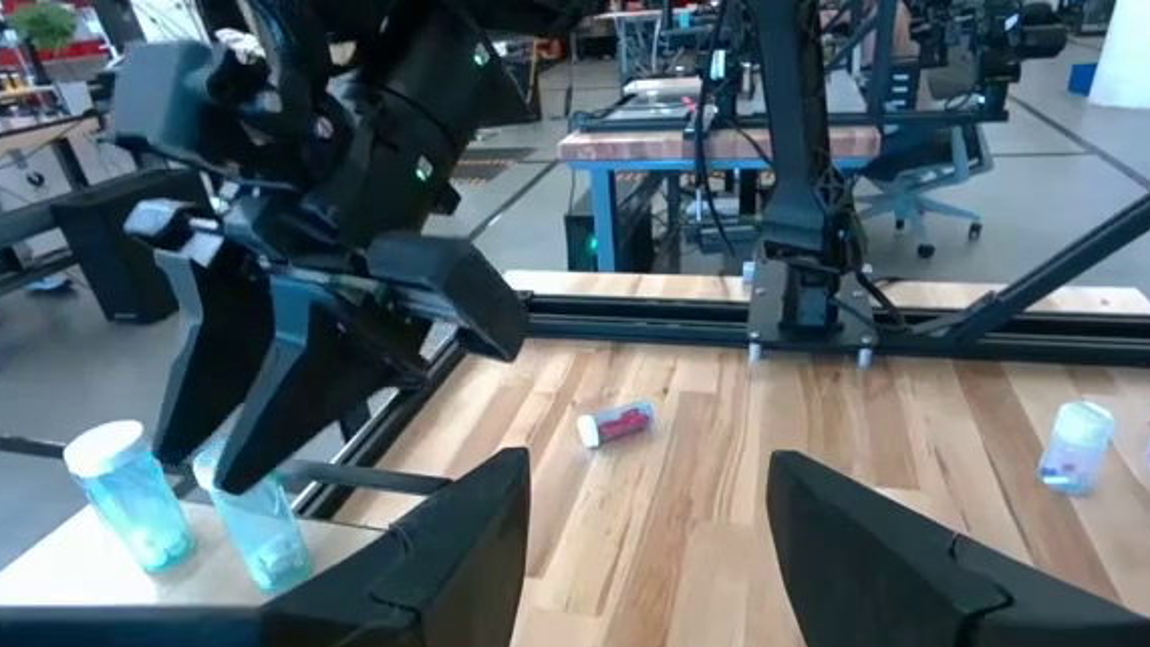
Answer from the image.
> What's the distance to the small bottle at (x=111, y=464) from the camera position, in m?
0.250 m
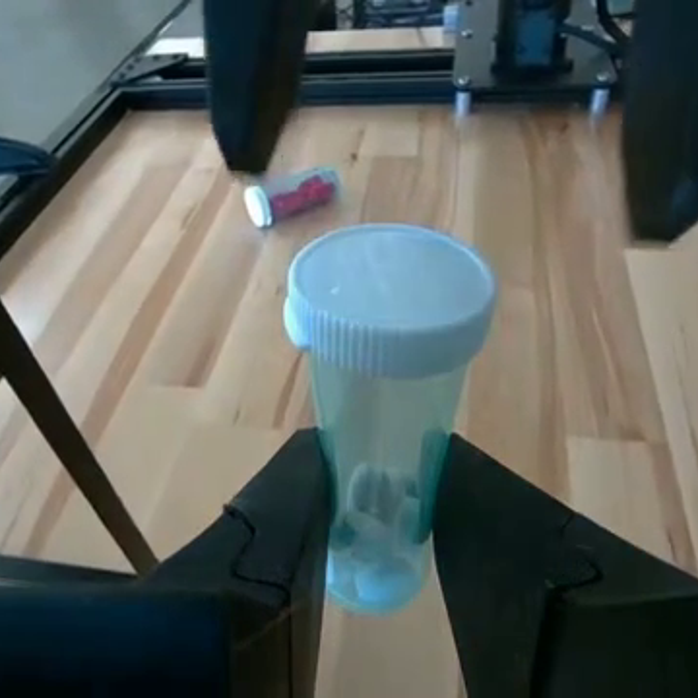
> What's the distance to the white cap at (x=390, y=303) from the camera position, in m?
0.071 m
